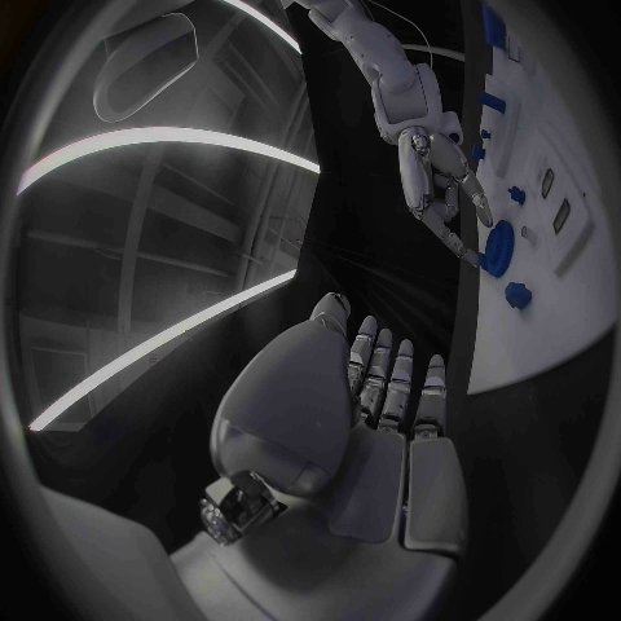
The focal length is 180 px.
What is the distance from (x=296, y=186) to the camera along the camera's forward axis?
2673 millimetres

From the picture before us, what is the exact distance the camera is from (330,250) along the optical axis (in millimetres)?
1317

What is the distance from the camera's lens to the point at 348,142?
1.073 meters

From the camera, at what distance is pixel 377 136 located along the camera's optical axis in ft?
3.017

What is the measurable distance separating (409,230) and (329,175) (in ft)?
2.585

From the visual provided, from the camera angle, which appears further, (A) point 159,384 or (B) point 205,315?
(B) point 205,315

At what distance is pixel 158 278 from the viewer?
59.39 inches

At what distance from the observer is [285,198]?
8.472 feet

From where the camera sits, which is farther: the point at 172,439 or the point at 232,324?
the point at 232,324

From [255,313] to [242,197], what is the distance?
1710 millimetres

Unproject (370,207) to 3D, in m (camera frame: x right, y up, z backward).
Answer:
(0.411, 0.597, -1.163)

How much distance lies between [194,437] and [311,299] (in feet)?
3.078

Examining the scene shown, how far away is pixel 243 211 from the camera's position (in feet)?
7.163

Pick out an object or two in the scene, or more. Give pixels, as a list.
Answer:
- gear (497, 245)

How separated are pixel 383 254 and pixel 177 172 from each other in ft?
6.905

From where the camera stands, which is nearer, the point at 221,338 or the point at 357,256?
the point at 221,338

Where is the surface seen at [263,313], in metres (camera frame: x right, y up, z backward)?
(-0.315, -0.012, -1.096)

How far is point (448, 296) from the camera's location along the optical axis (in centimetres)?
82.3
